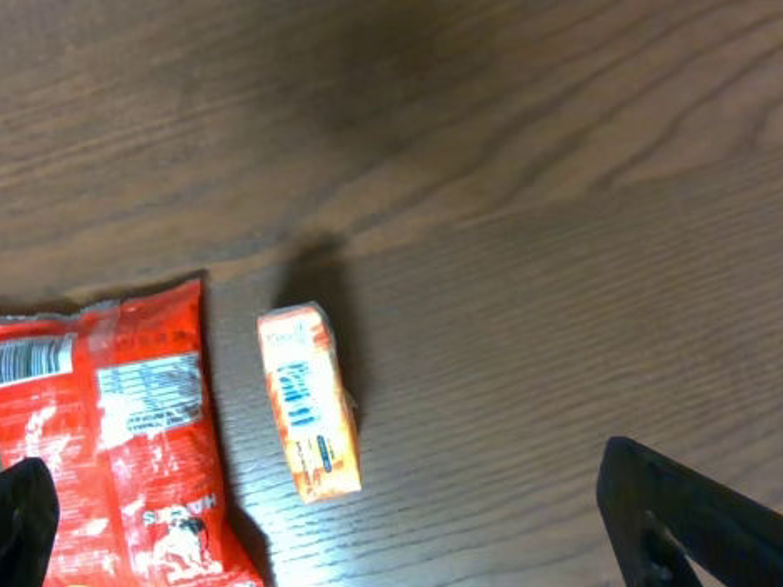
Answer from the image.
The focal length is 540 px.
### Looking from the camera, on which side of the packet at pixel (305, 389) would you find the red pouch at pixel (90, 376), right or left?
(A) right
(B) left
(B) left

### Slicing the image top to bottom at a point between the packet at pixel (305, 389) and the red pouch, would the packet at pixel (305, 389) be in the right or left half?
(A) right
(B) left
(A) right

